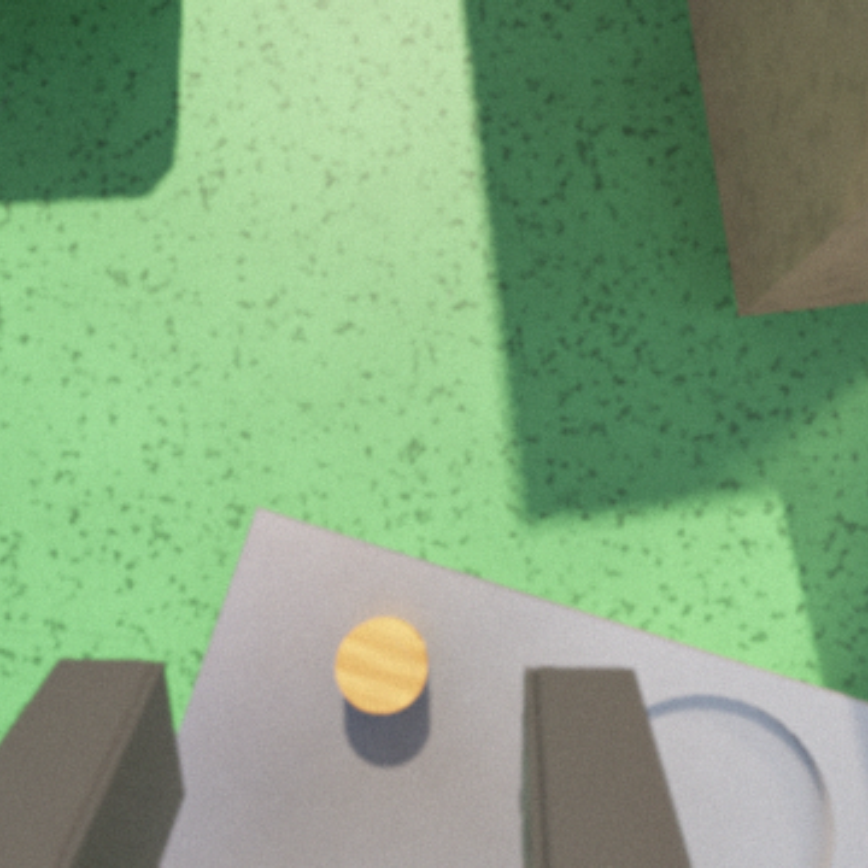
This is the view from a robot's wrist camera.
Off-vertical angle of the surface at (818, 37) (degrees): 0
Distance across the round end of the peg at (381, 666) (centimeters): 1.3
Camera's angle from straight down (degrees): 8
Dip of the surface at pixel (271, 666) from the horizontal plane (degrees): 0
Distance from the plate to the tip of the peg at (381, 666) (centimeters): 1.2
